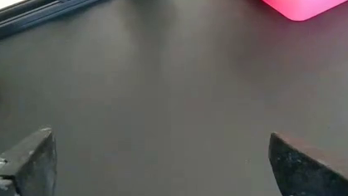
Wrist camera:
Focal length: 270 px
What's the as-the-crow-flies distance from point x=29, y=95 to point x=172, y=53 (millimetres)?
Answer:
220 millimetres.
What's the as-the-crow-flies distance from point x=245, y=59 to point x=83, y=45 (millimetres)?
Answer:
262 millimetres.
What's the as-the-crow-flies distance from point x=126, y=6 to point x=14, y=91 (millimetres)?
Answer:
246 millimetres.
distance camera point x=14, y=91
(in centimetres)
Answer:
40.2 centimetres.
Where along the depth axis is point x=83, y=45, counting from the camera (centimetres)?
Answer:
44.7 centimetres.
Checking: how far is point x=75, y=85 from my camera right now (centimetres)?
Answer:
38.9 centimetres.
